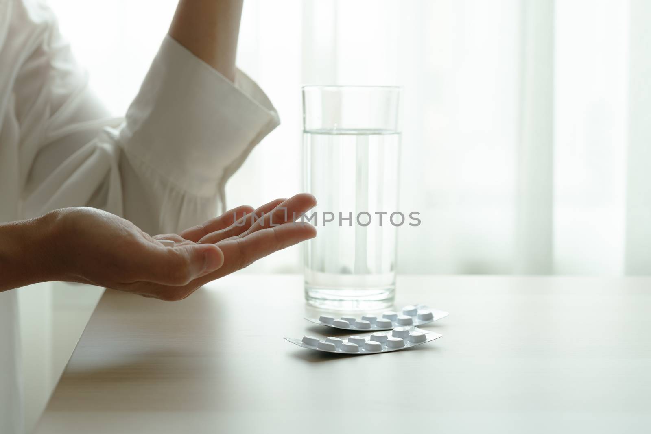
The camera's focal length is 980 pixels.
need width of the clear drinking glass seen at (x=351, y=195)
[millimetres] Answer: 56
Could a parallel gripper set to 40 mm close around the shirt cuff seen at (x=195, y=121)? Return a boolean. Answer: false
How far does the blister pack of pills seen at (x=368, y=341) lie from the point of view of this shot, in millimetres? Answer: 541
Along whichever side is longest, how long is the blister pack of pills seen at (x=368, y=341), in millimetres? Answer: 85
